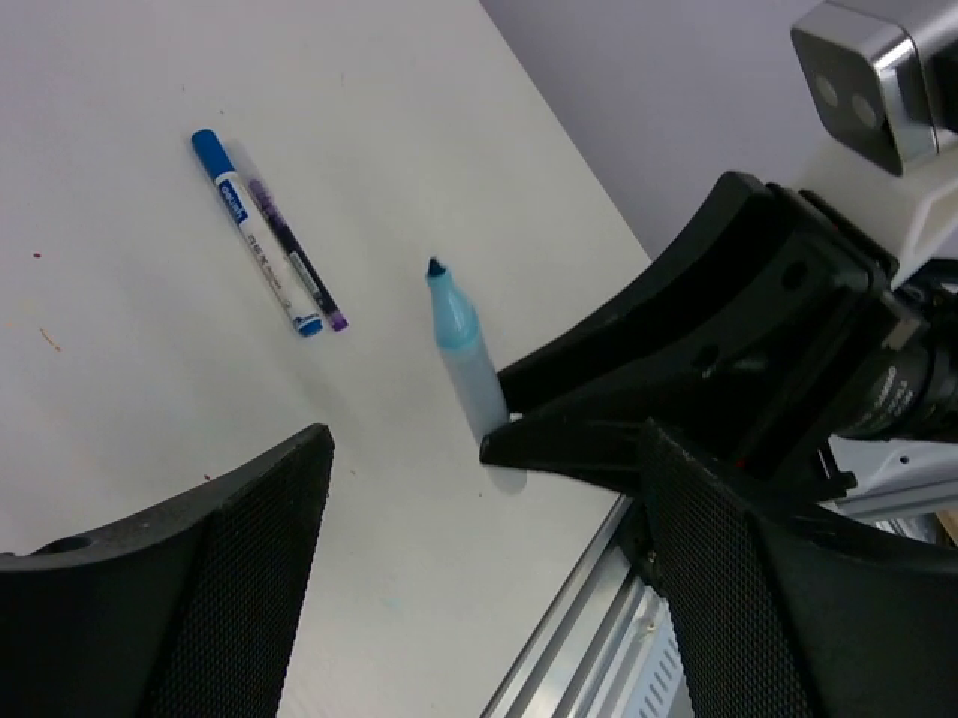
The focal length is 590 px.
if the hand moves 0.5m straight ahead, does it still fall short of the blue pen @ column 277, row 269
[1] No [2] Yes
[1] No
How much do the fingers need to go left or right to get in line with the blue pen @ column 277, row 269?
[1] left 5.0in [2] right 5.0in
[1] left 5.0in
